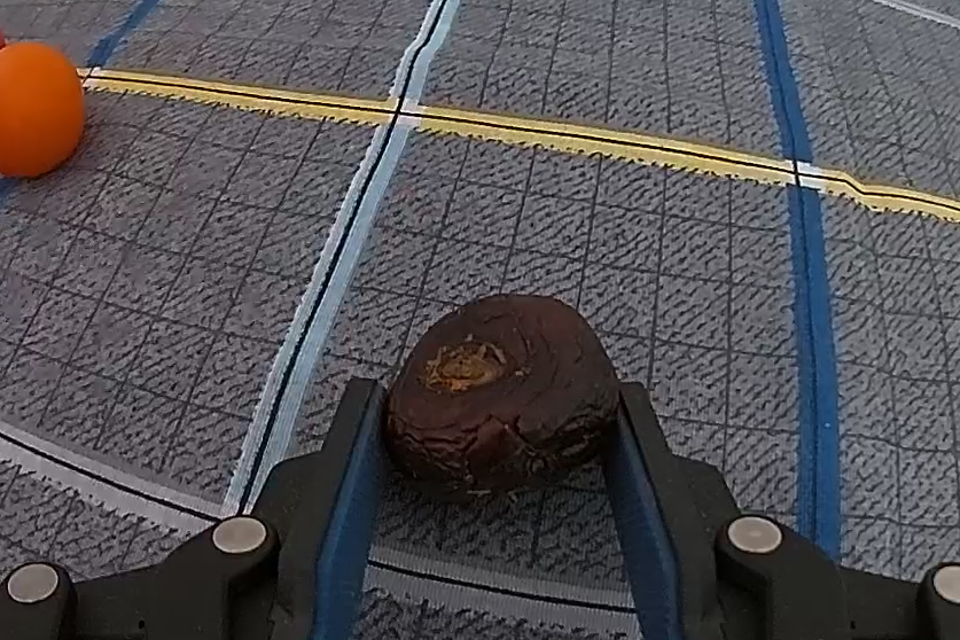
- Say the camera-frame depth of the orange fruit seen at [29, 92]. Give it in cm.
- 15.2 centimeters.
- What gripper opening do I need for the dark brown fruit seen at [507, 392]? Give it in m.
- 0.036 meters.
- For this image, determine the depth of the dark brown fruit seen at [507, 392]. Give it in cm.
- 10.5 centimeters.
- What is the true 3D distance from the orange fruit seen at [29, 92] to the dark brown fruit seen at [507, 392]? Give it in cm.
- 14.3 centimeters.
